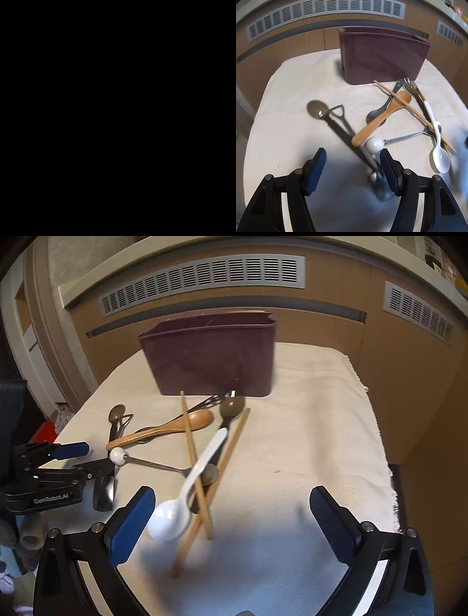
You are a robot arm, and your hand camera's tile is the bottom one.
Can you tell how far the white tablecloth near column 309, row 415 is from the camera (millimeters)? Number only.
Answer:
219
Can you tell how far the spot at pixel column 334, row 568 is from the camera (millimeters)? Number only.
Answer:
99
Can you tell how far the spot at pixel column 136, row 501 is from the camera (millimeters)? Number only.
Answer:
84
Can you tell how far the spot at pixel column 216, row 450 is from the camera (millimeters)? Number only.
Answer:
196
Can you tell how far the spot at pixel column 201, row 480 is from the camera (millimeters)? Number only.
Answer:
166
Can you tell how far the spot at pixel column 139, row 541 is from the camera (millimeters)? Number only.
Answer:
128
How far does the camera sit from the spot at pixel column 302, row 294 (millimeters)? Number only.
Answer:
304
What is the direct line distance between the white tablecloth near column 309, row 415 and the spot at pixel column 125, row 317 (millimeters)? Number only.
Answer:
564
